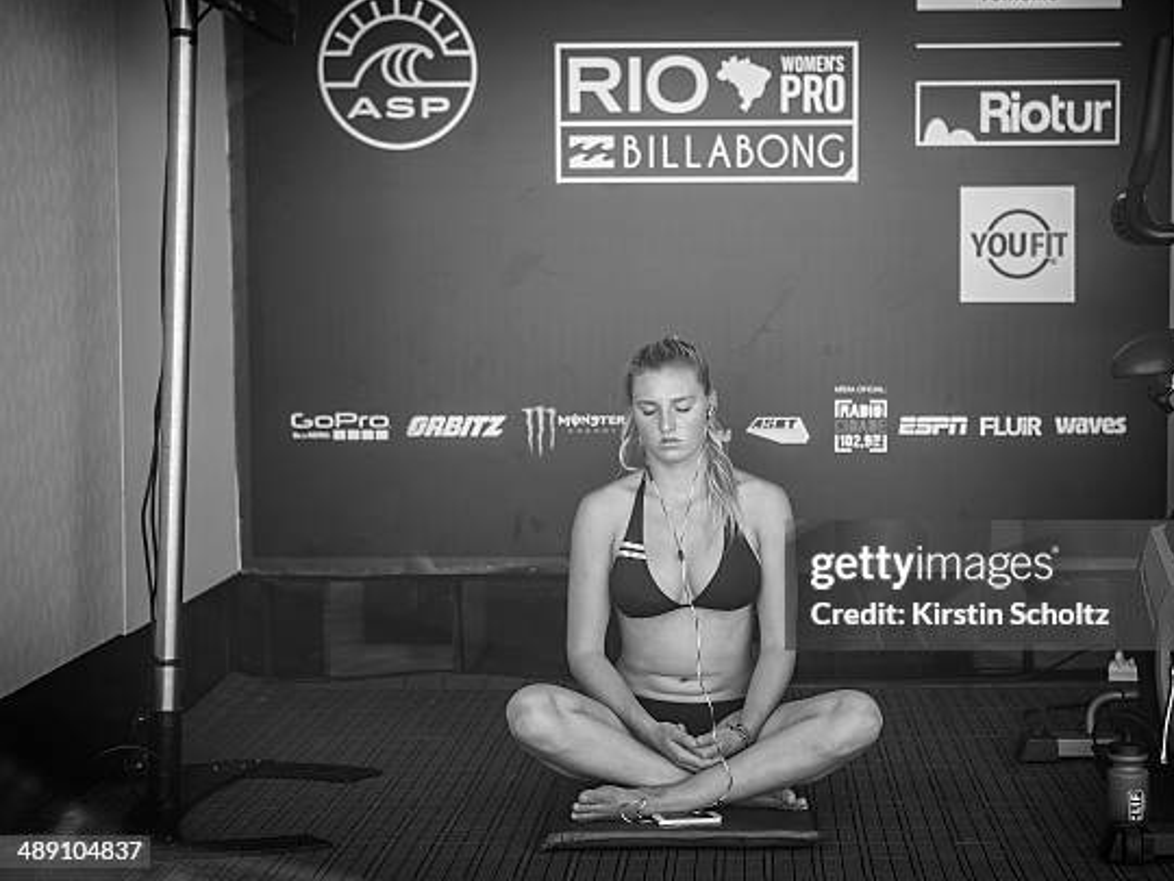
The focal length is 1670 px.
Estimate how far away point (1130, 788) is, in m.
3.113
